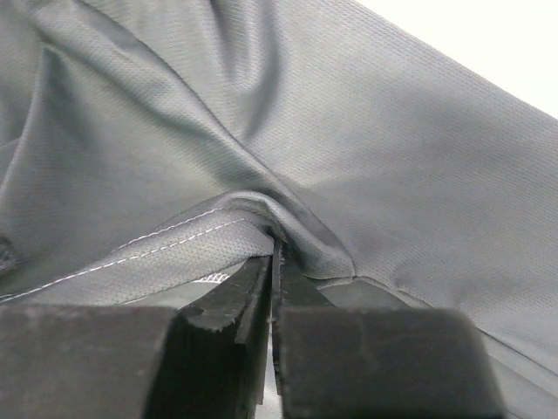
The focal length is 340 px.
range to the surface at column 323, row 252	0.14 meters
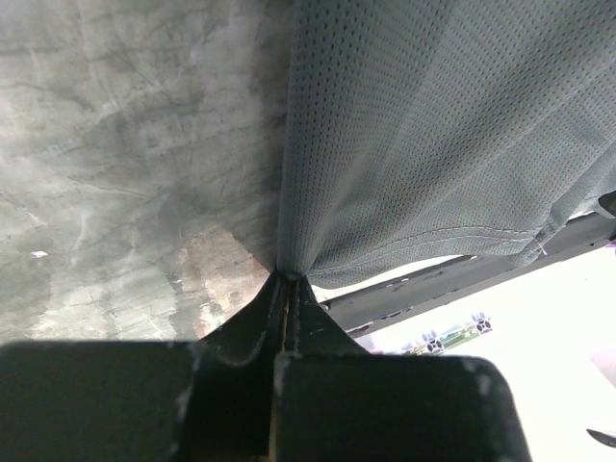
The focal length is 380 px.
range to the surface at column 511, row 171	0.13 meters
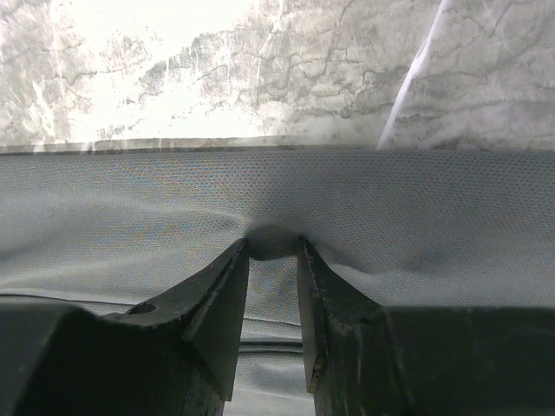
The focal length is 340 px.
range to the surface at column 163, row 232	0.15 meters
